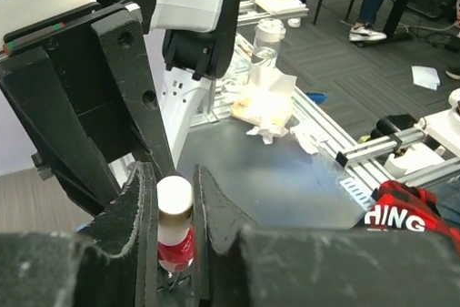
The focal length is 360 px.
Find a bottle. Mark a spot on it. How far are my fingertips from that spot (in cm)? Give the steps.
Where the fingertips would meet: pixel (175, 171), depth ≈ 14.9 cm
Bottle: pixel (270, 30), depth ≈ 87.8 cm
Ahead = object depth - fingertip depth = 87.8 - 14.9 = 72.9 cm
Right of the fingertips ≈ 21.7 cm
Down from the fingertips ≈ -25.7 cm
Straight-line distance = sqrt(ahead^2 + right^2 + down^2) = sqrt(72.9^2 + 21.7^2 + (-25.7)^2) = 80.3 cm
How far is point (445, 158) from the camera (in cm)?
83.5
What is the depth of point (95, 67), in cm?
18.3
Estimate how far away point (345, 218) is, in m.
0.701
